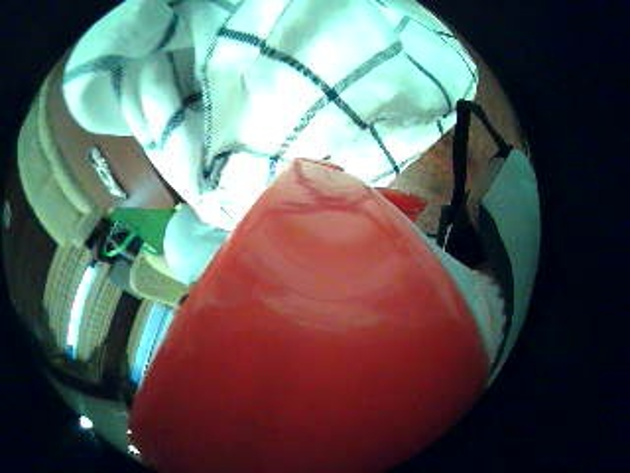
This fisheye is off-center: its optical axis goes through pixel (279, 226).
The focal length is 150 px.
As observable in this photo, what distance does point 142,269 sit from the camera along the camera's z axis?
2.308 feet

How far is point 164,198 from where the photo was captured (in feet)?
0.789

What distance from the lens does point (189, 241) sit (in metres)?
0.218

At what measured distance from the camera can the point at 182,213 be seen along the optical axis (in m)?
0.235

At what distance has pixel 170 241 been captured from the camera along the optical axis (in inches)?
8.81
